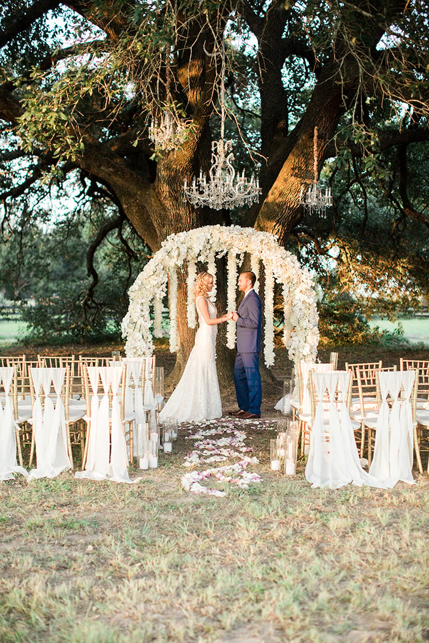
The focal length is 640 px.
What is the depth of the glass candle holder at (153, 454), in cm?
635.5
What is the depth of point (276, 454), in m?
6.043
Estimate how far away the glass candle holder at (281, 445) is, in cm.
601.2
